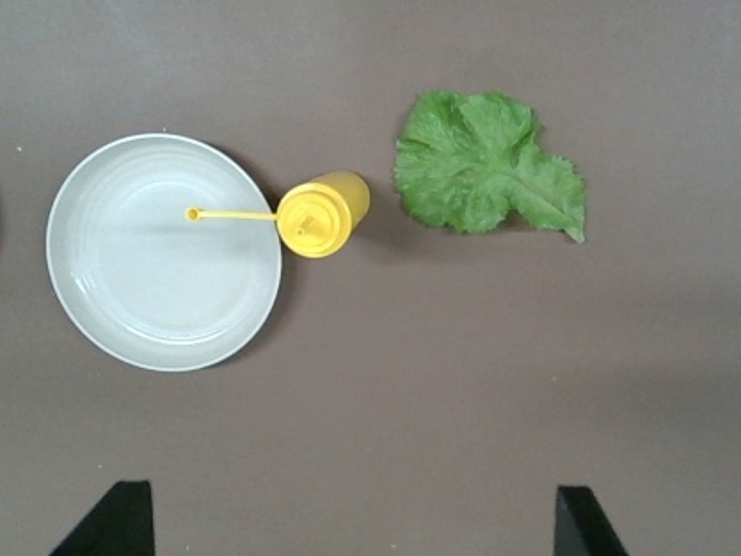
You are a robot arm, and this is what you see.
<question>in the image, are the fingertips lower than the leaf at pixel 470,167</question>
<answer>Yes.</answer>
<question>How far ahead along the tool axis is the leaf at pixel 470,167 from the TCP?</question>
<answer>Roughly 395 millimetres.</answer>
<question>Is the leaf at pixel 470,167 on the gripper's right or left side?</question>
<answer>The answer is right.</answer>
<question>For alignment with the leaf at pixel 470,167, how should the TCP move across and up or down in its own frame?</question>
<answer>You'd move 65 millimetres right and 81 millimetres up.</answer>
